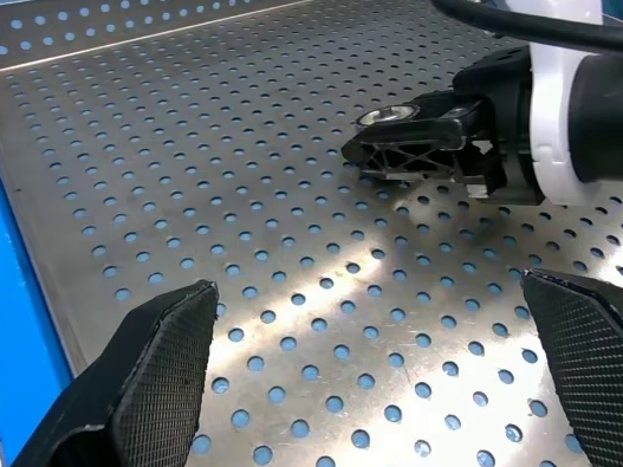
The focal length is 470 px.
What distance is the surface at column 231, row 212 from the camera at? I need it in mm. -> approximately 239 mm
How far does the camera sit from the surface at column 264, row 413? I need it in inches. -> approximately 6.7 in
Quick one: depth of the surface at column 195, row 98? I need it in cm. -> approximately 30.7 cm
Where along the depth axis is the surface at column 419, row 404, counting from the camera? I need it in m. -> approximately 0.175 m
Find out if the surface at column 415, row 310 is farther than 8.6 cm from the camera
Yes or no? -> yes
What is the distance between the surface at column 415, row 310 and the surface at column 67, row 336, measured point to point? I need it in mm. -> approximately 142 mm
